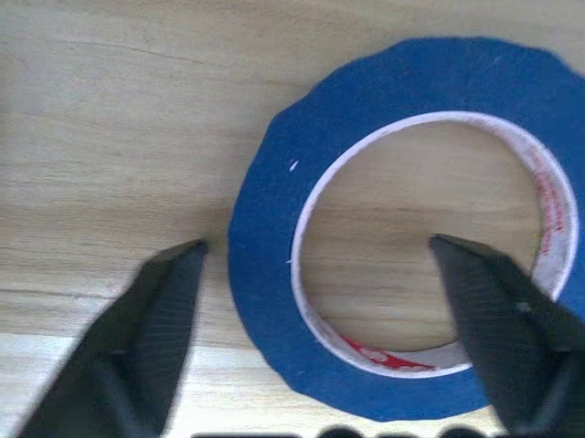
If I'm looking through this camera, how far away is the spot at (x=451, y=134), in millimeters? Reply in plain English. The spot at (x=451, y=134) appears at a camera distance of 104 mm.
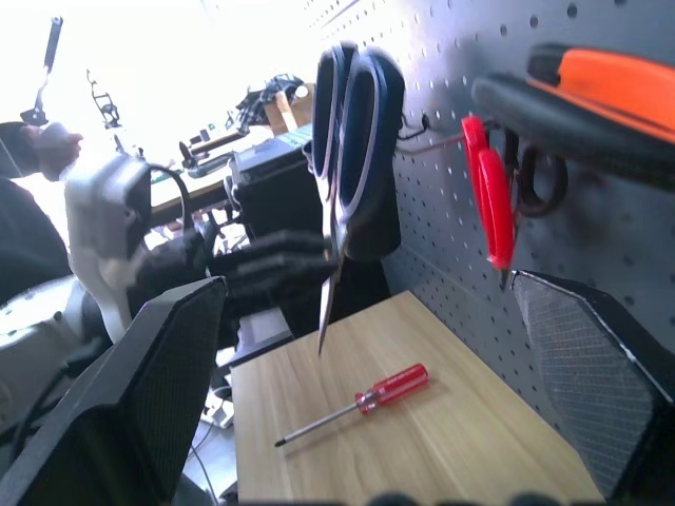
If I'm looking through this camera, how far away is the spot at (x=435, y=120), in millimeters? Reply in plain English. The spot at (x=435, y=120) appears at a camera distance of 334 mm.
